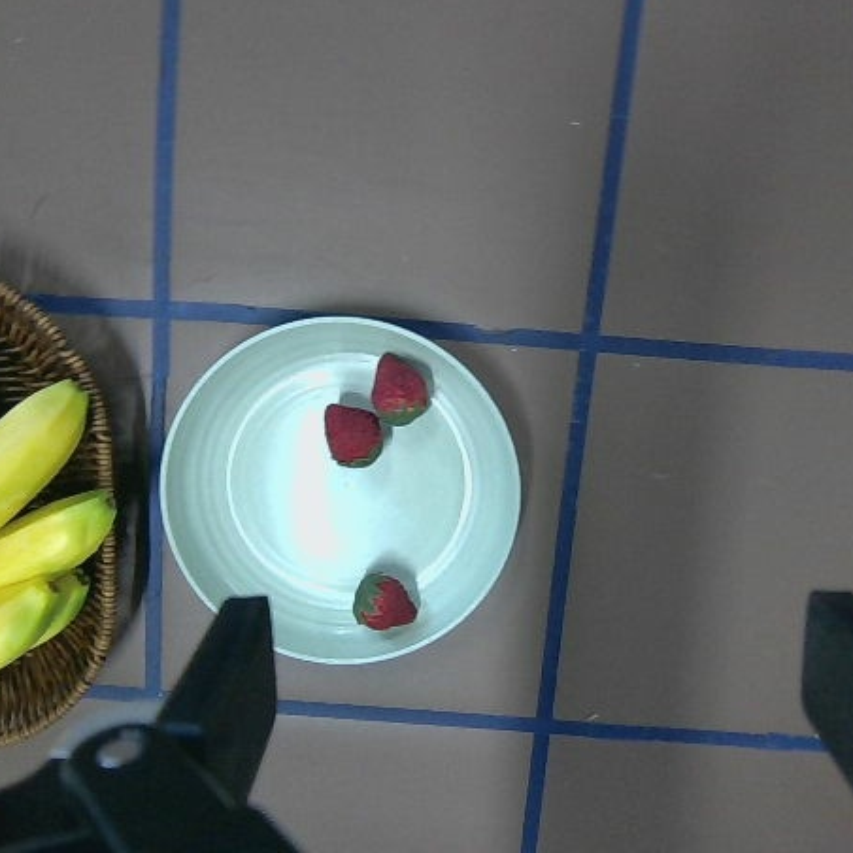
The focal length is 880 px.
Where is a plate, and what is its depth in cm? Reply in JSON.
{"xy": [284, 523], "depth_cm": 50.3}
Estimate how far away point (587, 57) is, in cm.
46.0
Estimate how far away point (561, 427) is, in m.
0.499
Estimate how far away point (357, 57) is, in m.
0.462
